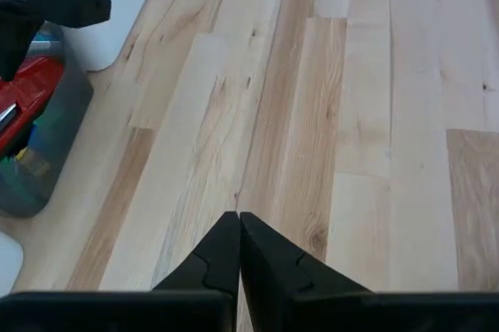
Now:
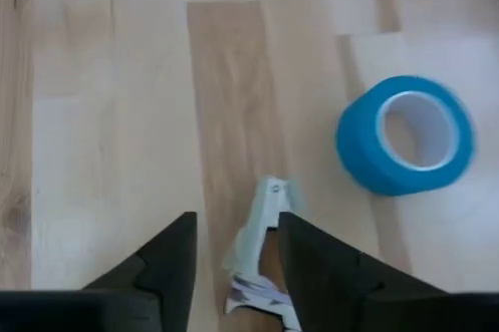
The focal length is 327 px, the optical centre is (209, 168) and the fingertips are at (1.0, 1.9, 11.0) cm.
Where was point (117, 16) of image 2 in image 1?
[394, 133]
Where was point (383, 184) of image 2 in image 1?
out of view
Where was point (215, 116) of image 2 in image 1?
[467, 208]
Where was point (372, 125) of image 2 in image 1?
out of view
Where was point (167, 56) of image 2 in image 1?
[429, 162]
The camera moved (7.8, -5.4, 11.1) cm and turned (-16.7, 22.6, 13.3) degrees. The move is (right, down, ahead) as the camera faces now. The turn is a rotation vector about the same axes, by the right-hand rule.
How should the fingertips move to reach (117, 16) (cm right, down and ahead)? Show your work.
In image 1: (394, 133)
Lens distortion: small
With the camera's turn undone = (394, 133) rotated by (16.7, -22.6, -13.3) degrees = (235, 14)
Parallax in x = 235 - 117 = 118 px
Pixels from centre = 235 - 209 = 26 px
Depth = (focal length * move right - pixels from centre * move ahead) / parallax = (327 * 7.8 - 26 * 11.1) / 118 = (2550.6 - 288.6) / 118 = 2262 / 118 = 19.2 cm
Right of the camera = (x - centre x) * depth / focal length = (117 - 209) * 19.2 / 327 = -5.4 cm
Down from the camera = (y - centre y) * depth / focal length = (16 - 168) * 19.2 / 327 = -8.9 cm
From the fingertips = (right, down, depth) - fingertips = (-5.4, -8.9, 19.2) - (1.0, 1.9, 11.0) = (-6.4, -10.8, 8.2) cm
Between the fingers? no
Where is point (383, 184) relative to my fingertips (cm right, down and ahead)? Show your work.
In image 1: out of view, so can't triangulate
Estimated depth ≈ 16.6 cm
Right of the camera = (x - centre x) * depth / focal length = (383 - 209) * 16.6 / 327 = 8.8 cm
Down from the camera = (y - centre y) * depth / focal length = (184 - 168) * 16.6 / 327 = 0.8 cm
From the fingertips = (right, down, depth) - fingertips = (8.8, 0.8, 16.6) - (1.0, 1.9, 11.0) = (7.8, -1.1, 5.6) cm
Between the fingers? no
